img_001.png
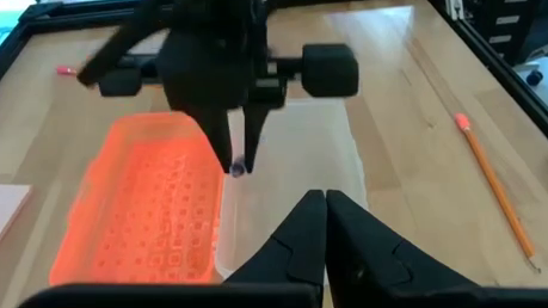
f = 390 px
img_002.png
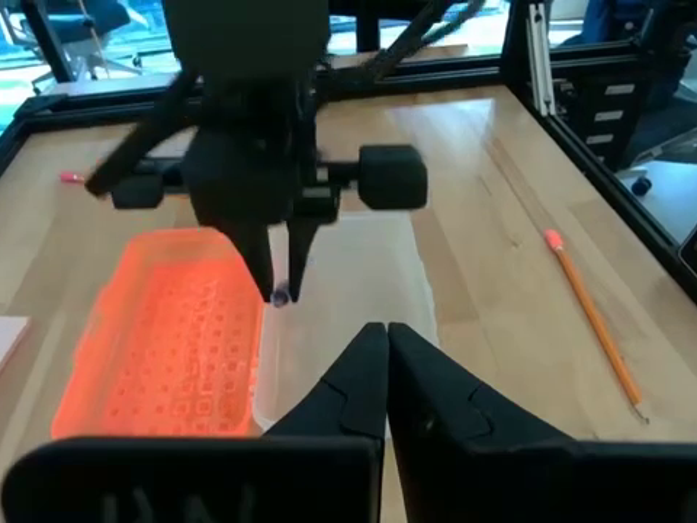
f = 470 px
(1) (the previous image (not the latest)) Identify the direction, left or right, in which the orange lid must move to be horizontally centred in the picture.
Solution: right
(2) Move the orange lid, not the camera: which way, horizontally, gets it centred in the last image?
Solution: right
